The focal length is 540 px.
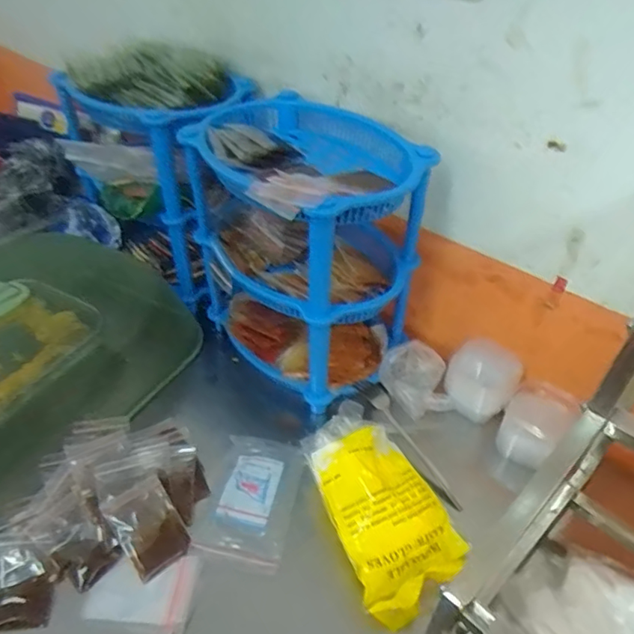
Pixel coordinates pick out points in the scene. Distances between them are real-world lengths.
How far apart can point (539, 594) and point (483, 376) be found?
0.269m

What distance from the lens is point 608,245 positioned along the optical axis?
0.560 meters

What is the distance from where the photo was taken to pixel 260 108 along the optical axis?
0.696m

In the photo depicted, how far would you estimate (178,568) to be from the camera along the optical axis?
0.556 meters

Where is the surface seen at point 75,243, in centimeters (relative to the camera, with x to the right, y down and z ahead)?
(-37.8, -11.5, 84.1)

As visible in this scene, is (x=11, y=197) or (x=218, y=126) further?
(x=11, y=197)

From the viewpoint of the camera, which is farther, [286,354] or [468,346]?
[286,354]

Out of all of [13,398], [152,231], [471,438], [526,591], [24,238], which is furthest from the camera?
[152,231]

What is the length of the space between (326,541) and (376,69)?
1.745 ft

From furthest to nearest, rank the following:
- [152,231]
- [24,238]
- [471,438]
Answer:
[152,231] → [24,238] → [471,438]

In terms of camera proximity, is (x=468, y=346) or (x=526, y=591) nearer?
(x=526, y=591)

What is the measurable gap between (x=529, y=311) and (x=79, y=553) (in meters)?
0.566

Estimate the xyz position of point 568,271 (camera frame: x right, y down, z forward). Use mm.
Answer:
(271, -49, 598)

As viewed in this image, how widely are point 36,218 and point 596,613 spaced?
91.7 cm

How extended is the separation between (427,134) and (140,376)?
473 mm

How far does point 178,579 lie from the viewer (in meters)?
0.548

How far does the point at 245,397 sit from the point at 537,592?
0.459 m

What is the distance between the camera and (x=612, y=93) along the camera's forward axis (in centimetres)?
48.8

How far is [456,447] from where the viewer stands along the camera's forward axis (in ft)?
2.427

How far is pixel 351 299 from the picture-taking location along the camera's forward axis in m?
0.630

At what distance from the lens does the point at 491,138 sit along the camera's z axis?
57.3 cm

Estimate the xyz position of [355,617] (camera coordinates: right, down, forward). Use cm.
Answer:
(3.8, 29.6, 52.7)

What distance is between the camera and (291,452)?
658mm
